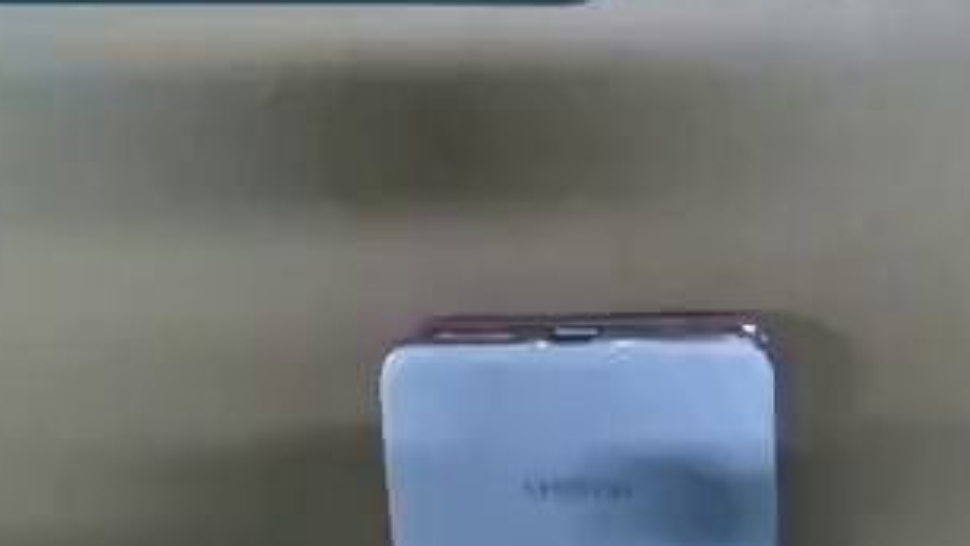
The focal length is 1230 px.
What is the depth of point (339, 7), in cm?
23.0
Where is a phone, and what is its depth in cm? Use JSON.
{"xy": [576, 531], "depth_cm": 23.2}
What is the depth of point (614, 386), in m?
0.226
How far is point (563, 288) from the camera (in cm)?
24.0
